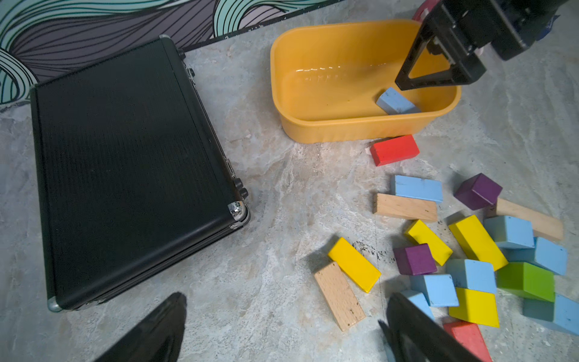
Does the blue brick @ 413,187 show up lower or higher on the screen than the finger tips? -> higher
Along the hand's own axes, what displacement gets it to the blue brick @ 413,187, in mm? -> 171 mm to the right, 39 mm down, 179 mm forward
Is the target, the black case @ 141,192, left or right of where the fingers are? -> left
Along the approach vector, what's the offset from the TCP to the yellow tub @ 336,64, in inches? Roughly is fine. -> roughly 13 in
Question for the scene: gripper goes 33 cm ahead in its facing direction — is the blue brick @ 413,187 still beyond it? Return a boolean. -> false
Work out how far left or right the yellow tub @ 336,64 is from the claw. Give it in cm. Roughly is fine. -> 9 cm to the right
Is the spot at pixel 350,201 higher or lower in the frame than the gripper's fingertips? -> higher
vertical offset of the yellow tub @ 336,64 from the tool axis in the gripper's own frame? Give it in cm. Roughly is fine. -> 10 cm up
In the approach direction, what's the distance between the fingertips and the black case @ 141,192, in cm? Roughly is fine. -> roughly 14 cm
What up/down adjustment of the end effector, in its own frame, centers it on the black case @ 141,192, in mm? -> 23 mm down
